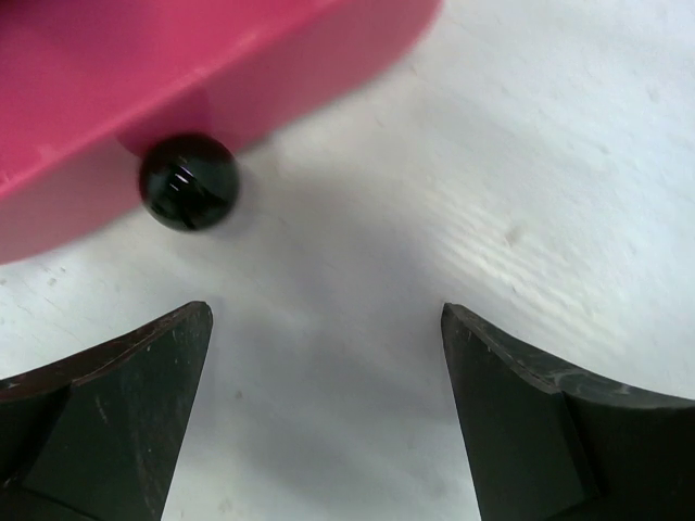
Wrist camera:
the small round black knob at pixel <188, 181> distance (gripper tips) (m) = 0.062
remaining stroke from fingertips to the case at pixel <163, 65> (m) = 0.081
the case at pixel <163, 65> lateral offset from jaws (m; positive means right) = -0.063
